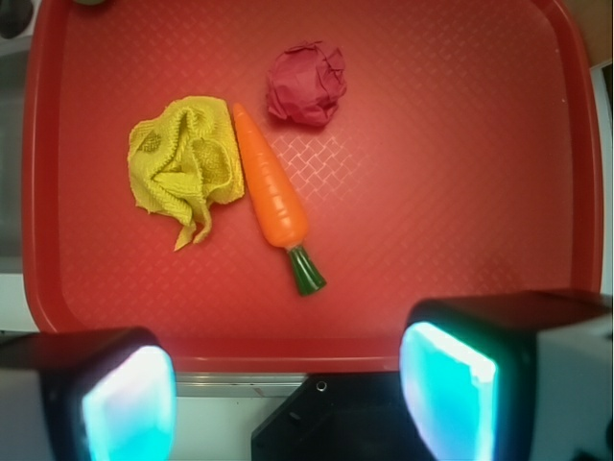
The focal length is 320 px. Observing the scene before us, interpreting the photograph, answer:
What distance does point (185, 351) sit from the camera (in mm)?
200

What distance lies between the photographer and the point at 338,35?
0.209 meters

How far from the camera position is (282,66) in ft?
0.579

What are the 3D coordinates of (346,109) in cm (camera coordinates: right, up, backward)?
(3.7, 8.4, -21.1)

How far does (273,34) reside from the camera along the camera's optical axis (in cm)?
20.7

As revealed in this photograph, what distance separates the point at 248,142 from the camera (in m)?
0.192

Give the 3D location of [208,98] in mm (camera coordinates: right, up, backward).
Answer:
(-52, 86, -196)

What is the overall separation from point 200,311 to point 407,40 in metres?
0.233

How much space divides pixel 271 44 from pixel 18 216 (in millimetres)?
212

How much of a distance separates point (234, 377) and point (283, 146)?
15.9 cm

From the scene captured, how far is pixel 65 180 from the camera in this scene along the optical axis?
0.205 m

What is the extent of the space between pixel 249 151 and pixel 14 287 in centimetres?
19.4

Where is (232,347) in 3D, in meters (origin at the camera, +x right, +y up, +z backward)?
(-0.039, -0.073, -0.205)

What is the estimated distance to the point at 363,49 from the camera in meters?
0.210

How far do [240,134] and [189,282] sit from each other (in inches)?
4.01

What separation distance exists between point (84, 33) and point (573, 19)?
36.7 centimetres

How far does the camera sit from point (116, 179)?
0.207 meters

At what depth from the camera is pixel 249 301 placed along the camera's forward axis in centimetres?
21.3
